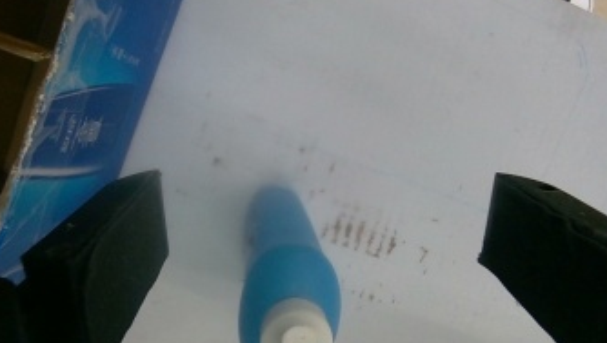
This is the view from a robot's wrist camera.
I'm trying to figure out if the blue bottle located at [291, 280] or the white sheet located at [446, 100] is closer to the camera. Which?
The blue bottle.
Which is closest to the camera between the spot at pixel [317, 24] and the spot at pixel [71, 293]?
The spot at pixel [71, 293].
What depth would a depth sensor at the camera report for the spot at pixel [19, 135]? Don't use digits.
Thirty-two centimetres.
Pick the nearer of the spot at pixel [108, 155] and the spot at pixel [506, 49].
The spot at pixel [108, 155].
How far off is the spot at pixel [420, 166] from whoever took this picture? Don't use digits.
Thirty-seven centimetres.
